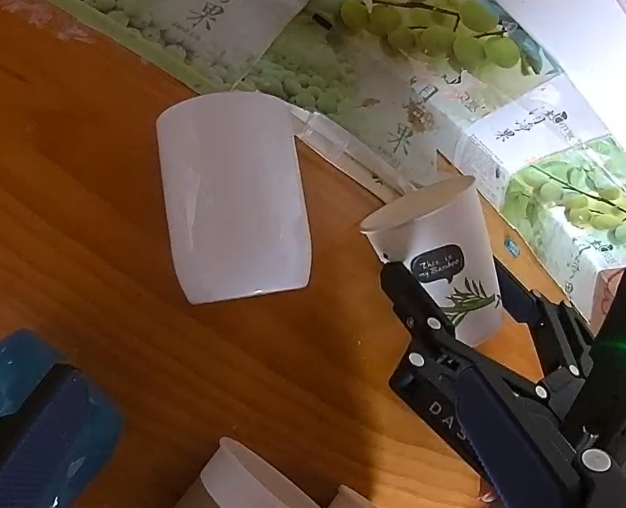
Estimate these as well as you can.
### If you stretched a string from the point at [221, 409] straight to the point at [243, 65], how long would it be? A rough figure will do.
About 20 cm.

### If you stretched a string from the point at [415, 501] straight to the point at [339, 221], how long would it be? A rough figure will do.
About 19 cm.

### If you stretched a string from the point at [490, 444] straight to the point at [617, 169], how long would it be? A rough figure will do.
About 28 cm.

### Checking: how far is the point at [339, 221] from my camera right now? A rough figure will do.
About 26 cm.

